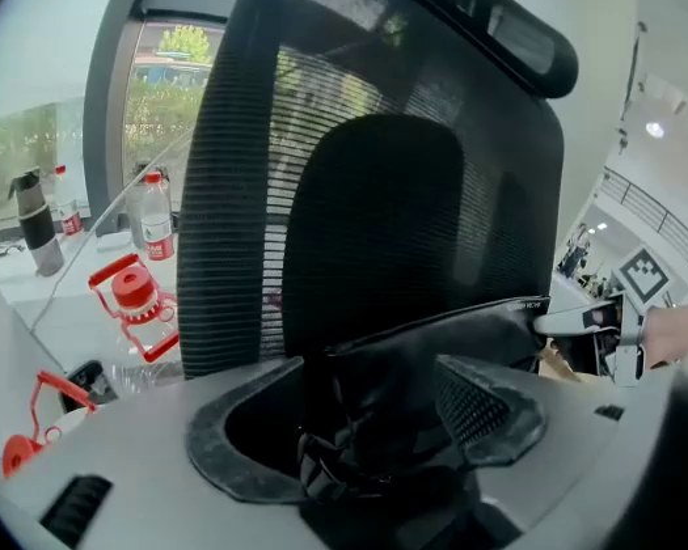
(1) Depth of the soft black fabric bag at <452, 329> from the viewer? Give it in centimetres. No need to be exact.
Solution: 12 cm.
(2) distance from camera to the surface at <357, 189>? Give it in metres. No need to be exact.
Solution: Around 0.11 m.
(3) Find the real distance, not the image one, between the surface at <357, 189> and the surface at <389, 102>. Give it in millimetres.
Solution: ~71 mm
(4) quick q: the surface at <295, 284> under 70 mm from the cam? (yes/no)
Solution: no
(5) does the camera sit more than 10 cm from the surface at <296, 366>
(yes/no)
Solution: no
